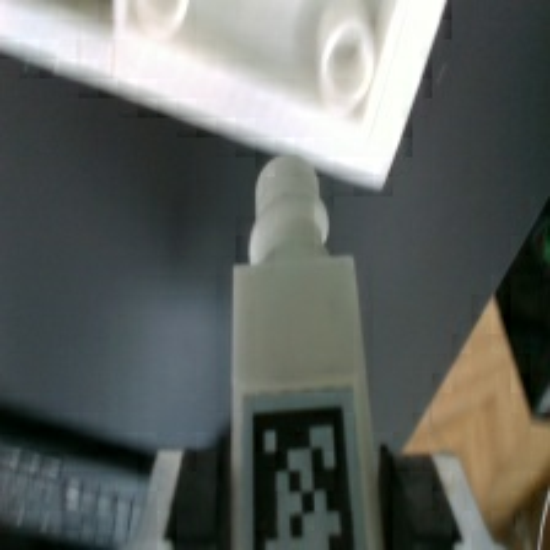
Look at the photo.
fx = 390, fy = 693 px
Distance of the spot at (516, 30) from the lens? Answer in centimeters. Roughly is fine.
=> Close to 26 cm.
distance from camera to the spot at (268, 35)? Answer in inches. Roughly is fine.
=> Its depth is about 9 in.
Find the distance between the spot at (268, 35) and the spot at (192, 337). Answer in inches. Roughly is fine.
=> Around 9 in.
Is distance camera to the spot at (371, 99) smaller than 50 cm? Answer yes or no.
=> yes
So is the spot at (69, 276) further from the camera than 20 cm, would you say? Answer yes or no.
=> yes
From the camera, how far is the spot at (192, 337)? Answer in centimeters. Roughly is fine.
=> Its depth is about 40 cm.
